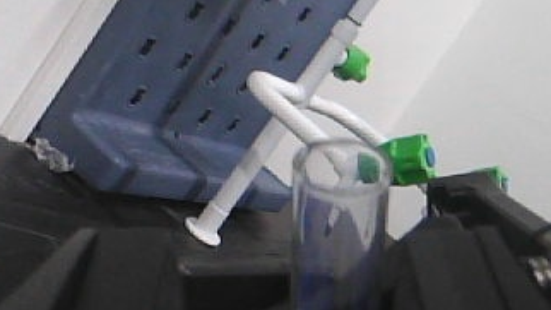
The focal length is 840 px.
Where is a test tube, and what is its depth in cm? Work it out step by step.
Pixel: (343, 177)
Edges: (291, 293), (375, 294)
Apparent size = √((375 - 291)² + (294 - 293)²) = 84 px
Real size ≈ 1.3 cm
Distance = focal length · real size / apparent size = 840 · 1.3 / 84 = 13.0 cm
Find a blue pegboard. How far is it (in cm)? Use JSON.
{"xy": [153, 117], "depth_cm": 92.6}
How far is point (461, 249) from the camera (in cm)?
10.2
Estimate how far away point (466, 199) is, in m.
0.241
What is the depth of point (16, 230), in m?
0.657
